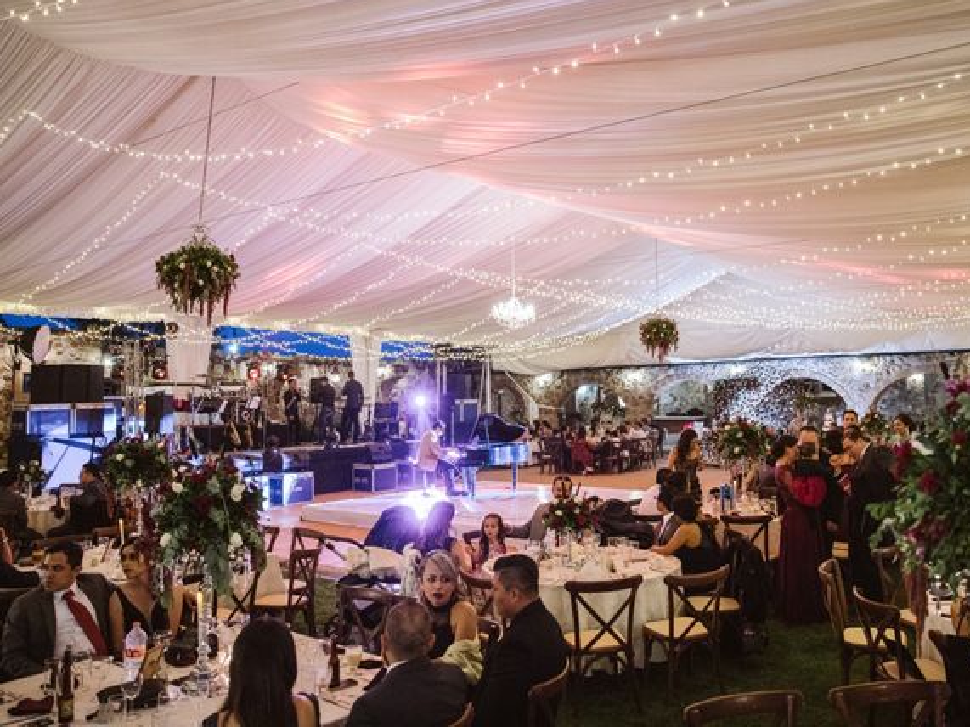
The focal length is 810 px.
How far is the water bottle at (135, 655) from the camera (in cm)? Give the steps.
Edge pixels: (137, 622), (132, 681)
Actual size ≈ 23.8 cm
Apparent size = √((137 - 132)² + (681 - 622)²) = 59 px
Depth = focal length × actual size / apparent size = 810 × 23.8 / 59 = 326.7 cm
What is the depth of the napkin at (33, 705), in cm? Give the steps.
Edge pixels: (8, 709), (53, 705)
Actual size ≈ 16.5 cm
Apparent size = √((53 - 8)² + (709 - 705)²) = 45 px
Depth = focal length × actual size / apparent size = 810 × 16.5 / 45 = 297.0 cm
